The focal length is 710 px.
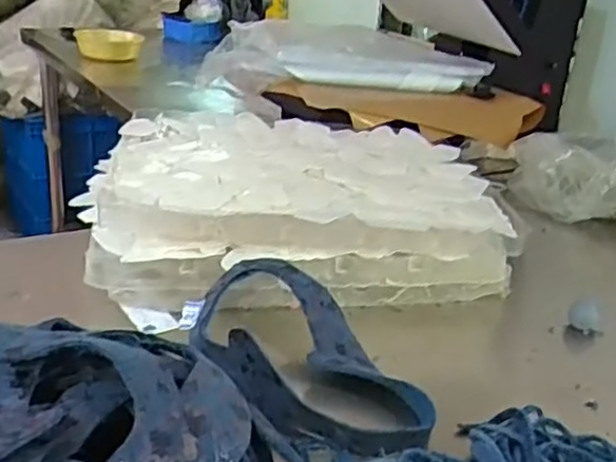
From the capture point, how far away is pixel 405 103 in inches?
50.74

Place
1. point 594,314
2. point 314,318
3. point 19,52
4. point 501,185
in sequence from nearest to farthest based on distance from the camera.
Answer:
point 314,318 → point 594,314 → point 501,185 → point 19,52

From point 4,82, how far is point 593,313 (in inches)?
91.33

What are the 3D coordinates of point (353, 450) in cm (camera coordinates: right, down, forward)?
(3.6, 17.2, 55.4)

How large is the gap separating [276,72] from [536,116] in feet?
1.65

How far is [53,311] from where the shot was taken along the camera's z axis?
73.1 centimetres

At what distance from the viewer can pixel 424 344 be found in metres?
0.78

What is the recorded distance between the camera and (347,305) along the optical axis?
0.79 meters

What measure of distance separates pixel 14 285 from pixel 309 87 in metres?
0.65

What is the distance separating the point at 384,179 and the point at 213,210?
9.80 inches

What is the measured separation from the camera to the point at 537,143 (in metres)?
1.18

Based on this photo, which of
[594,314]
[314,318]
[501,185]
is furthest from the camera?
[501,185]

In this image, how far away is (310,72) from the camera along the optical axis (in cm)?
138.7

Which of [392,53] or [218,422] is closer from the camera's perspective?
[218,422]

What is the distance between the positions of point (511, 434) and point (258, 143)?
0.57 meters

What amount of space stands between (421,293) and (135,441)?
0.47 m

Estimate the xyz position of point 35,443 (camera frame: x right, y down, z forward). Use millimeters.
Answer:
(-157, 122, 416)

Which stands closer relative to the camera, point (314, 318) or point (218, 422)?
point (218, 422)

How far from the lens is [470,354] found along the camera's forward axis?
802 millimetres

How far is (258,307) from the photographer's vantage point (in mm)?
754

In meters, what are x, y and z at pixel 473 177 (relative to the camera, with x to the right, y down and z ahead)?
(0.224, -0.072, 0.955)

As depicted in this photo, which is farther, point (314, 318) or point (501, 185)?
point (501, 185)

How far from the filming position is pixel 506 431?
537 mm
